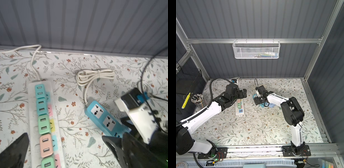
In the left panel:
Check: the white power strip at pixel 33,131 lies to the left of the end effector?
yes
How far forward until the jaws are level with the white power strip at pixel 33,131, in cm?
11.5
